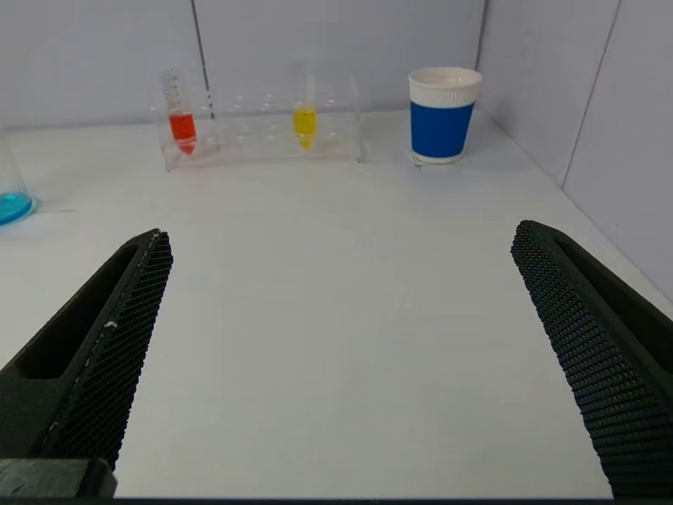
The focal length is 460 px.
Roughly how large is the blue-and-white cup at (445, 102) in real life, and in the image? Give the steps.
Real size ≈ 11.1 cm
Edges: (445, 67), (445, 163)
Size in the image = 163 - 67 = 96 px
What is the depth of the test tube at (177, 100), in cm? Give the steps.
Real size ≈ 9.8 cm
Edges: (171, 69), (188, 155)
Size in the image = √((188 - 171)² + (155 - 69)²) = 88 px
Distance from the camera = focal length × real size / size in the image = 460 × 9.8 / 88 = 51.2 cm
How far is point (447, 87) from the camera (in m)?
0.465
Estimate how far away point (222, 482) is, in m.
0.235
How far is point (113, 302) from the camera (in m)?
0.095
